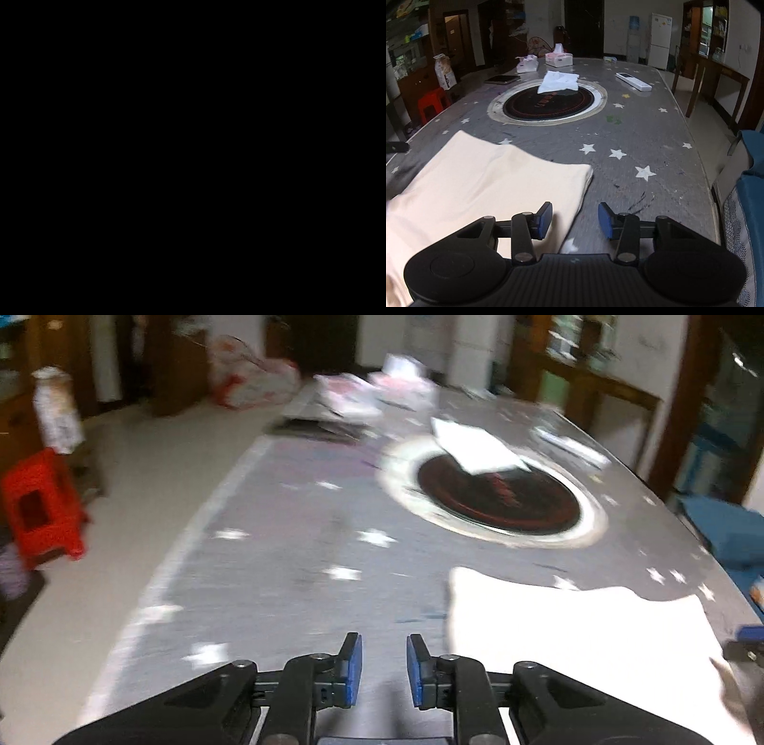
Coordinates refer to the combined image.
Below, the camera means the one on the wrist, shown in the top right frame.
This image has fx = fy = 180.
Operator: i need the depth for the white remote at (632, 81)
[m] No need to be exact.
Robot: 0.50 metres.
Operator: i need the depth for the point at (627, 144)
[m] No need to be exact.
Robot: 0.28 metres.
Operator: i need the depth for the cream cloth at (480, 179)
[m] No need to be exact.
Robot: 0.22 metres.
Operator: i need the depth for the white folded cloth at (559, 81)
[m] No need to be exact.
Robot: 0.51 metres.
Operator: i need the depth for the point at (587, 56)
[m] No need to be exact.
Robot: 4.03 metres.
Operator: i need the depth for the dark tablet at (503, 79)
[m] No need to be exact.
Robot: 0.59 metres.
